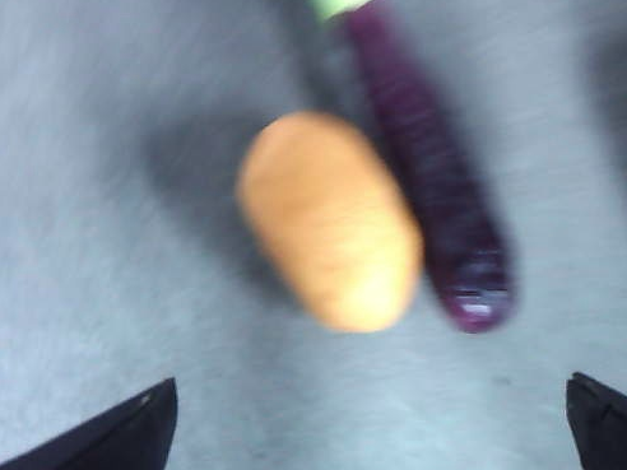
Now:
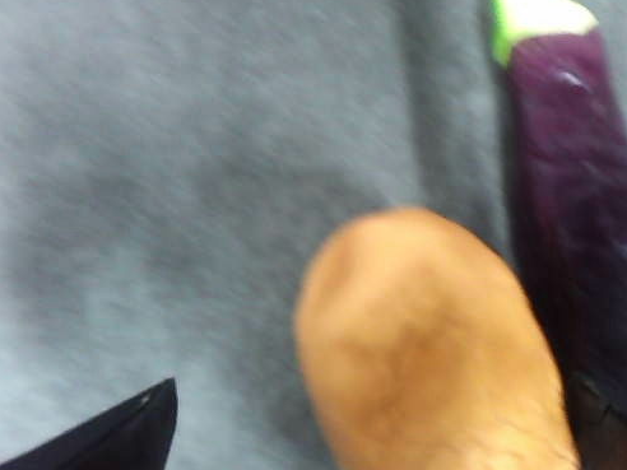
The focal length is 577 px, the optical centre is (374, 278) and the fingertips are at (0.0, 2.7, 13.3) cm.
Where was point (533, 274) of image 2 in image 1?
[383, 148]
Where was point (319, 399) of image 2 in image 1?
[257, 215]
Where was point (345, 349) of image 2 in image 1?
[265, 182]
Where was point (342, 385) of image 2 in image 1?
[267, 199]
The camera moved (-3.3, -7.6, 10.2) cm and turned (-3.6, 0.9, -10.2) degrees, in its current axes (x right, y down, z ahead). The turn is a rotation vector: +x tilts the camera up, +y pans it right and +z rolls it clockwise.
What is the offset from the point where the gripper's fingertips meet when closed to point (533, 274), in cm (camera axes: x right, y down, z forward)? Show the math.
Same point in image 1: (383, 148)
Lens distortion: small
Without the rotation = (383, 148) rotated by (3.6, -0.9, 10.2) degrees = (401, 112)
Disparity in y = 112 - 274 = -162 px
Pixels from centre = 112 - 278 = -166 px
Depth = (focal length × move down - pixels from centre × move ahead) / disparity = (577 × (-7.6) - (-166) × 10.2) / (-162) = (-4385.2 - (-1693.2)) / (-162) = -2692 / (-162) = 16.6 cm
Right of the camera = (x - centre x) × depth / focal length = (533 - 374) × 16.6 / 577 = 4.6 cm
Down from the camera = (y - centre y) × depth / focal length = (274 - 278) × 16.6 / 577 = -0.1 cm
Offset = (right, down, depth) - fingertips = (4.6, -0.1, 16.6) - (0.0, 2.7, 13.3) = (4.6, -2.8, 3.3) cm
Would the fingertips close on that exact spot? no
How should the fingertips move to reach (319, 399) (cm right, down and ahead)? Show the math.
Same point in image 1: (257, 215)
Lens distortion: small
Without the rotation = (257, 215) rotated by (3.6, -0.9, 10.2) degrees = (263, 157)
Disparity in y = 157 - 399 = -242 px
Pixels from centre = 157 - 278 = -121 px
Depth = (focal length × move down - pixels from centre × move ahead) / disparity = (577 × (-7.6) - (-121) × 10.2) / (-242) = (-4385.2 - (-1234.2)) / (-242) = -3151 / (-242) = 13.0 cm
Right of the camera = (x - centre x) × depth / focal length = (319 - 374) × 13.0 / 577 = -1.2 cm
Down from the camera = (y - centre y) × depth / focal length = (399 - 278) × 13.0 / 577 = 2.7 cm
Offset = (right, down, depth) - fingertips = (-1.2, 2.7, 13.0) - (0.0, 2.7, 13.3) = (-1.2, 0.0, -0.3) cm
Would the fingertips close on that exact spot? yes
